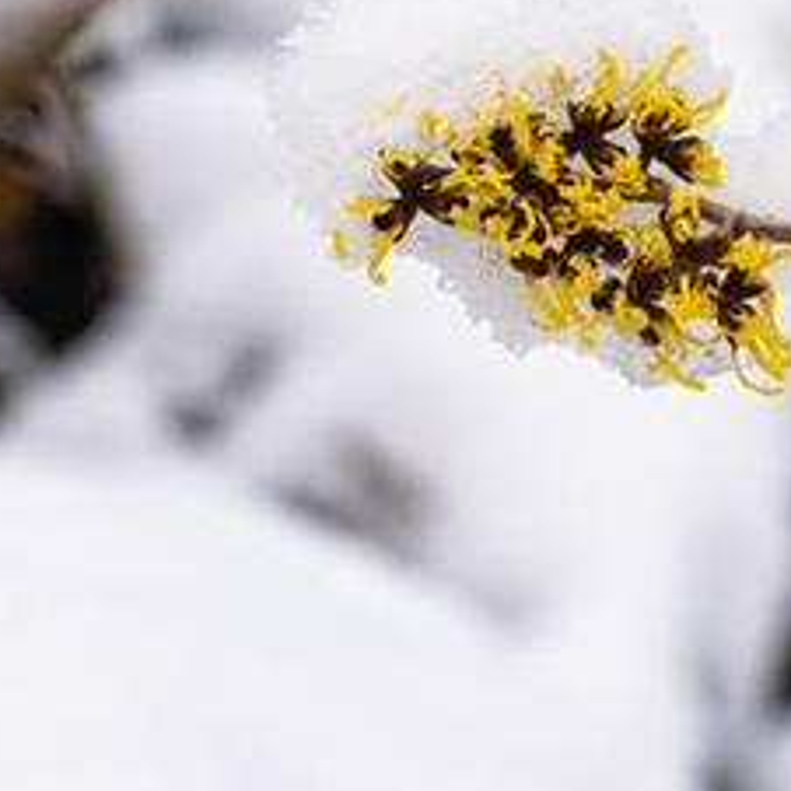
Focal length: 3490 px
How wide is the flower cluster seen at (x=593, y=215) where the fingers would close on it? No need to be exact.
Around 4 cm, I'd say.
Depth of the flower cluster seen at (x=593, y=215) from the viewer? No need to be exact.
The camera is 36 cm from the flower cluster seen at (x=593, y=215).
